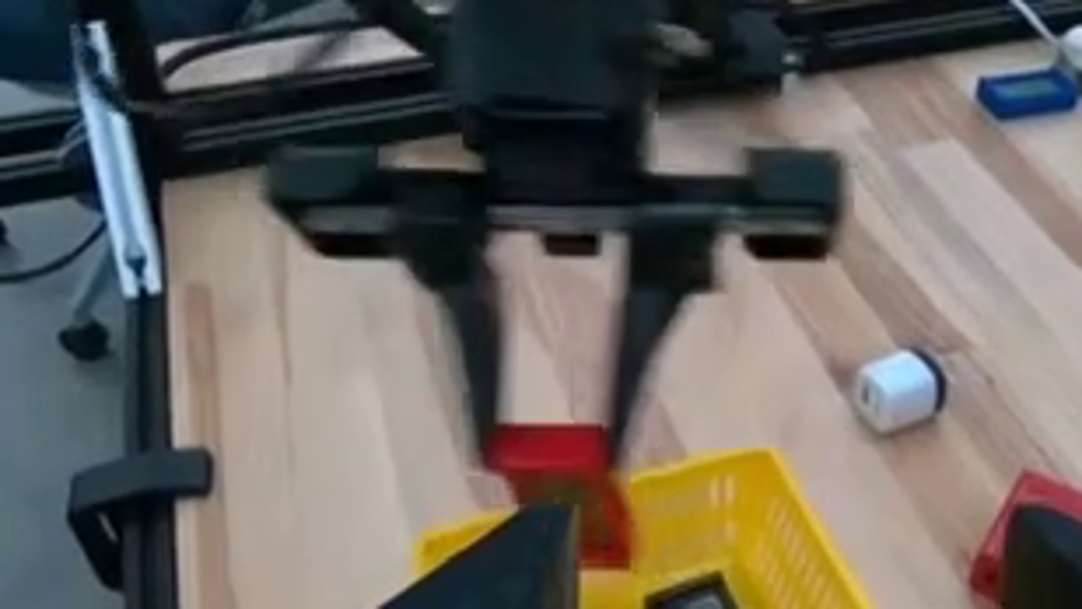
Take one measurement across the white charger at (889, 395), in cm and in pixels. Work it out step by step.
True size ≈ 4.4 cm
Endpoints: (859, 411), (941, 370)
Size in pixels = √((941 - 859)² + (411 - 370)²) = 92 px
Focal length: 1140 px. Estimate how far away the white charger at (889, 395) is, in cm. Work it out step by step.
Depth = focal length · true size / size in pixels = 1140 · 4.4 / 92 = 54.5 cm
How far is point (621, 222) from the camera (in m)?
0.35
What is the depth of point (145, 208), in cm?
63.5
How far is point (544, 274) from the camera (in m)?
0.64
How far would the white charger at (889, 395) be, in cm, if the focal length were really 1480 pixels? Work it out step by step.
Depth = focal length · true size / size in pixels = 1480 · 4.4 / 92 = 70.8 cm
